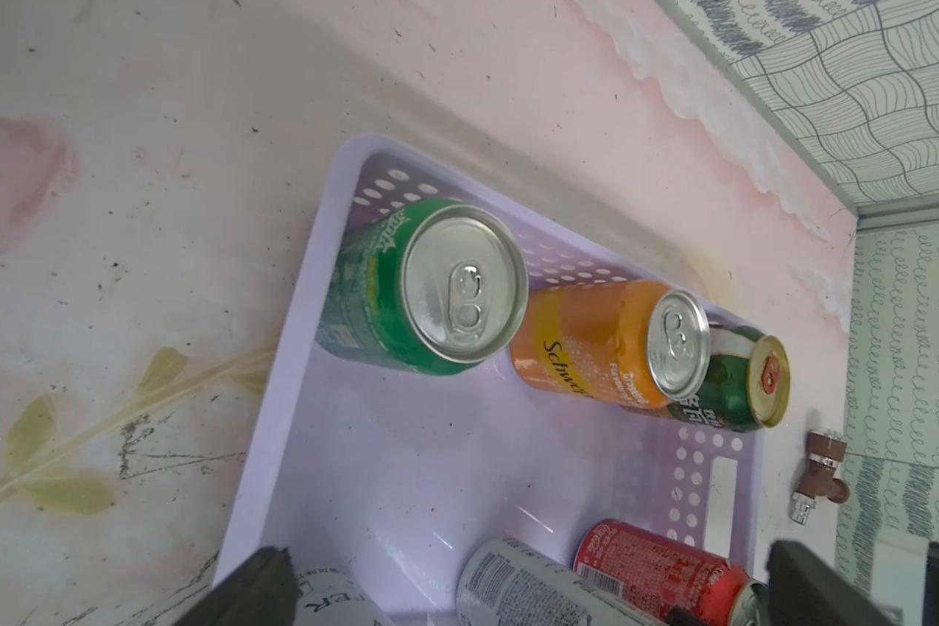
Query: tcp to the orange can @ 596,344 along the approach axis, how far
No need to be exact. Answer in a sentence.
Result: The orange can @ 596,344 lies ahead of the gripper tips, along the gripper axis, by 16 centimetres.
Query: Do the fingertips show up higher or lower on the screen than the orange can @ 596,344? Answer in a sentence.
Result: The fingertips are lower in the picture.
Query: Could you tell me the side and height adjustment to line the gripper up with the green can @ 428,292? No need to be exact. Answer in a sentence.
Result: The horizontal and vertical correction to target the green can @ 428,292 is 4 centimetres left and 1 centimetre up.
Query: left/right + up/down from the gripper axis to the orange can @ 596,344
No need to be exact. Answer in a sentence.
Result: To center the orange can @ 596,344 on the tool axis, the gripper moves 4 centimetres right and 5 centimetres down.
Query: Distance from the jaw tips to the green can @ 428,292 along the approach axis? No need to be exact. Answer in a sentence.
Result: The remaining forward travel before the fingers are even with the green can @ 428,292 is 9 centimetres.
